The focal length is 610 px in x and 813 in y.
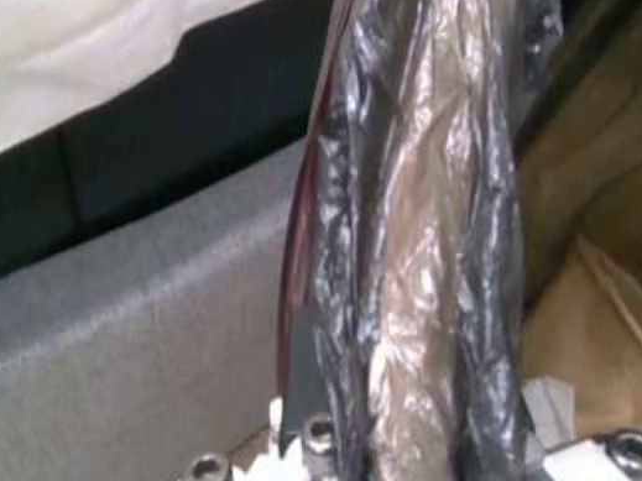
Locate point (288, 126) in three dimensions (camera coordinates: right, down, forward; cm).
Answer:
(-2.2, -5.8, 41.2)

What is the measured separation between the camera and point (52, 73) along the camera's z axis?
0.860ft

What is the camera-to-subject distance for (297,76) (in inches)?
15.51

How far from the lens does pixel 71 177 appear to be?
0.346 m

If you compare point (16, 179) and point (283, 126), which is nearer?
point (16, 179)

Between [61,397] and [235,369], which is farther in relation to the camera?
[235,369]

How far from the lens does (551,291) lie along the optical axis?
0.268 m

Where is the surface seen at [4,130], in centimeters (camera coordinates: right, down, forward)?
(-14.0, -3.7, 26.9)

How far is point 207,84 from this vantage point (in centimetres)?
36.3

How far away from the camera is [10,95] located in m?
0.258

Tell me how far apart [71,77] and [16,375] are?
0.481ft

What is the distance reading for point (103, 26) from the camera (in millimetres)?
261

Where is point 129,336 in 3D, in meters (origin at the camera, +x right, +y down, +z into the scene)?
(-0.117, 0.045, 0.369)

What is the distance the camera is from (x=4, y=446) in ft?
1.177

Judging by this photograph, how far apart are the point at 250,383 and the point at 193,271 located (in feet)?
0.391

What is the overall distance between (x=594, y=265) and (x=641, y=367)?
0.038m

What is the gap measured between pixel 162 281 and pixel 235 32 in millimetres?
120

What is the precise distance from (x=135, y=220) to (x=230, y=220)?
0.195 feet

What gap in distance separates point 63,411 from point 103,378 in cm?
2.7

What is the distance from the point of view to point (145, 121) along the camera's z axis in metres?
0.354

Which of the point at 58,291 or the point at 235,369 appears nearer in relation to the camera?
the point at 58,291
